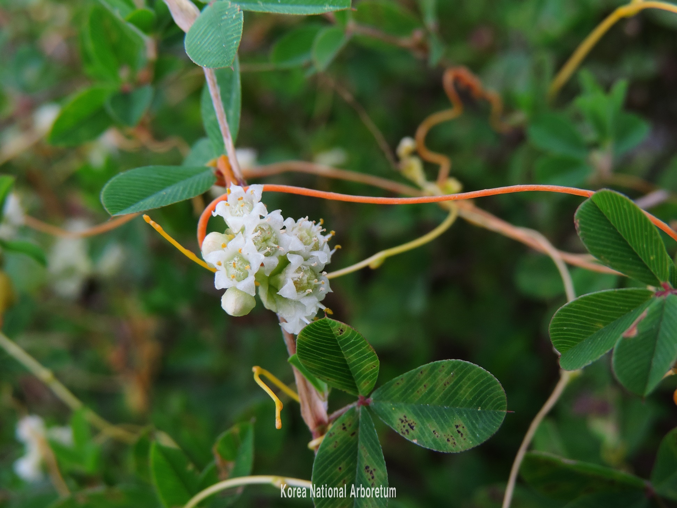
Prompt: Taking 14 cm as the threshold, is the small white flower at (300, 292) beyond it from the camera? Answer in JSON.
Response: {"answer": false}

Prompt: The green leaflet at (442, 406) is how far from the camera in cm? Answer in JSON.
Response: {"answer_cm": 7.2}

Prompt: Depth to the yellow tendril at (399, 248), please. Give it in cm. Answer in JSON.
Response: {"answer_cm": 8.9}

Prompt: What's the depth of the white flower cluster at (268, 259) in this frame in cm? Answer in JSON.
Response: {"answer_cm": 6.9}

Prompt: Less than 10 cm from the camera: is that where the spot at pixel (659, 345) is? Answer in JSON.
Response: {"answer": true}

